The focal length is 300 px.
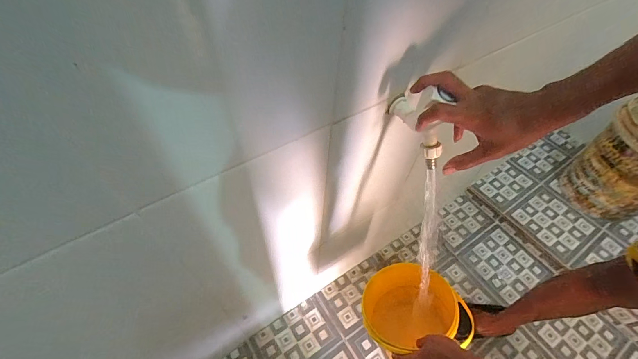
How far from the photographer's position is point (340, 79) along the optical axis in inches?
13.51

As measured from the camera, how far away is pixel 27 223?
258 millimetres

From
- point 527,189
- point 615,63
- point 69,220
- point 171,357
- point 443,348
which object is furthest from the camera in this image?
point 527,189

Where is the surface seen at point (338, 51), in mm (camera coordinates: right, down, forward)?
(21, -135, 317)

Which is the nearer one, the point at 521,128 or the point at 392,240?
the point at 521,128

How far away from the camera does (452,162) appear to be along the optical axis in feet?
1.24

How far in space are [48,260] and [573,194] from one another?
1458 mm

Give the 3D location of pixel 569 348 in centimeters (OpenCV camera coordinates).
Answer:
(76.1, 51.3, 90.8)

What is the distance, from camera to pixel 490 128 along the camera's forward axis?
340mm

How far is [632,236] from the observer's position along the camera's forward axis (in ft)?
3.46

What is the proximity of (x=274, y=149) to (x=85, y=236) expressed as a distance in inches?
8.34

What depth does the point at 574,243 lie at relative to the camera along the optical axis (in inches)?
40.82

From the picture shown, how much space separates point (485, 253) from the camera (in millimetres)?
1084

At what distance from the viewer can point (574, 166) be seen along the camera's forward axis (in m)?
1.07

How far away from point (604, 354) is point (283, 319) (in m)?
0.96

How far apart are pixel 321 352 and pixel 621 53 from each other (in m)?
0.93

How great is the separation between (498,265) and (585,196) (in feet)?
1.33

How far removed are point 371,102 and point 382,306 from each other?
1.765 feet

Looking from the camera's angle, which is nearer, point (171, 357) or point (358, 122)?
point (358, 122)

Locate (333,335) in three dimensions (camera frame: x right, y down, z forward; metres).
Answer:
(0.044, 0.479, 0.921)

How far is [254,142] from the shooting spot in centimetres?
34.6

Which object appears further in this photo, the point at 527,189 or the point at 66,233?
the point at 527,189

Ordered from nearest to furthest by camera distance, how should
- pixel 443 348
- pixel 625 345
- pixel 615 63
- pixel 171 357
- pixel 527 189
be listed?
pixel 615 63 < pixel 443 348 < pixel 171 357 < pixel 625 345 < pixel 527 189
